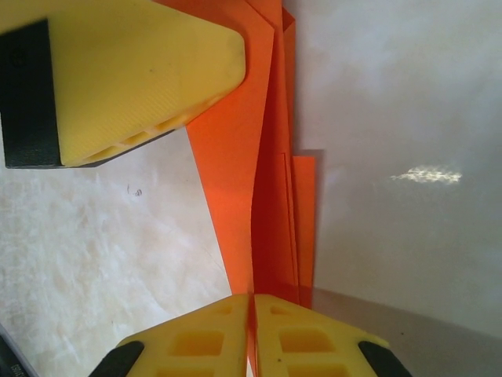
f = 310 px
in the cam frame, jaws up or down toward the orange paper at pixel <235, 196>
The gripper should go up.

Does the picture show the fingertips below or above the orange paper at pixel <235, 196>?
The fingertips appear below the orange paper at pixel <235, 196> in the picture.

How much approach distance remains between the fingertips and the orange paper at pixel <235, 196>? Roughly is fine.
Roughly 0.02 m ahead of the tips.

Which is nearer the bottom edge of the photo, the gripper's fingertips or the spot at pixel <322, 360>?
The spot at pixel <322, 360> is nearer the bottom of the photo than the gripper's fingertips.

